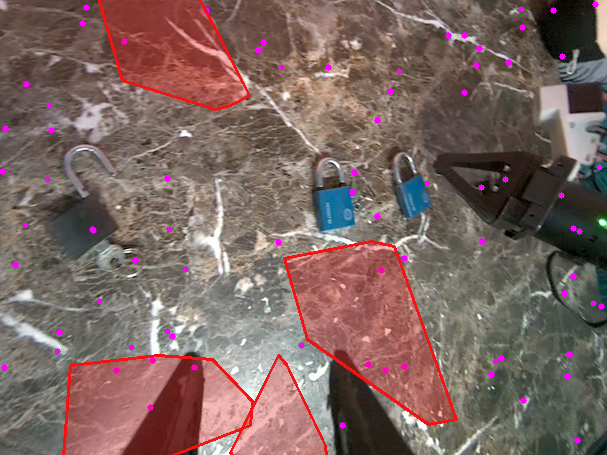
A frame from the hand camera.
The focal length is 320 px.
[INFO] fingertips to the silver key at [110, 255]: 6 inches.
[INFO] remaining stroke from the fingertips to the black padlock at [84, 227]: 4 inches.
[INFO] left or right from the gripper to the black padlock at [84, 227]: Left.
